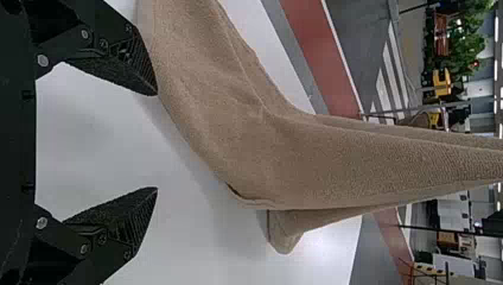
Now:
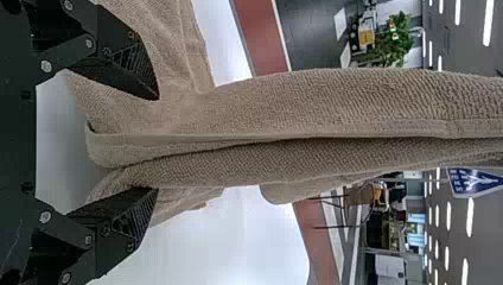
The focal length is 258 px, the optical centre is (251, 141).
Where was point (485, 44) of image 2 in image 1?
out of view
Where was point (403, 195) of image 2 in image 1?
[466, 115]
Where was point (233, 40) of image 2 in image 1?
[263, 24]
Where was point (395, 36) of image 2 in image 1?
out of view
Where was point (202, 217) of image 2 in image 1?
hidden
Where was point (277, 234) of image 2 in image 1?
hidden
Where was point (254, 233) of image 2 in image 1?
hidden
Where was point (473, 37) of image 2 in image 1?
out of view
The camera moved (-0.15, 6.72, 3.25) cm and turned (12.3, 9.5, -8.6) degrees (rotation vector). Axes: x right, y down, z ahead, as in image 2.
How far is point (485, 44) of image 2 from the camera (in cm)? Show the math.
Match in image 1: out of view, so can't triangulate
Depth: about 481.0 cm
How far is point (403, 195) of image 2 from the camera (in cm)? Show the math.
Match in image 1: (466, 115)
Lens distortion: small
Without the rotation = (466, 115) rotated by (-12.3, -9.5, 8.6) degrees = (401, 197)
Shift in x = 401 - 403 = -2 px, too small to triangulate
Depth: about 830.6 cm
